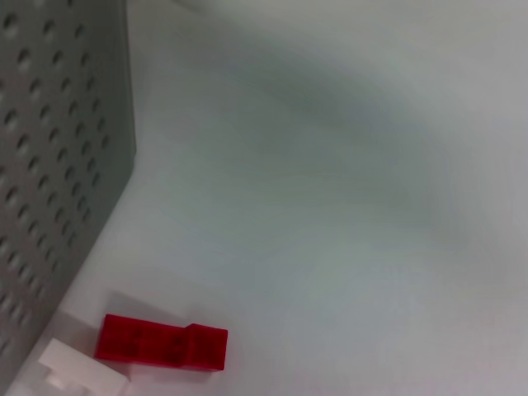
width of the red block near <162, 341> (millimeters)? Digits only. 15
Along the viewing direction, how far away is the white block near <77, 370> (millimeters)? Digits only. 180
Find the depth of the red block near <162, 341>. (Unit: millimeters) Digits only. 194
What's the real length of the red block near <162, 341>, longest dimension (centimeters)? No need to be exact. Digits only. 5
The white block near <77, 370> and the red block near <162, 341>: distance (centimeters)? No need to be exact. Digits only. 3
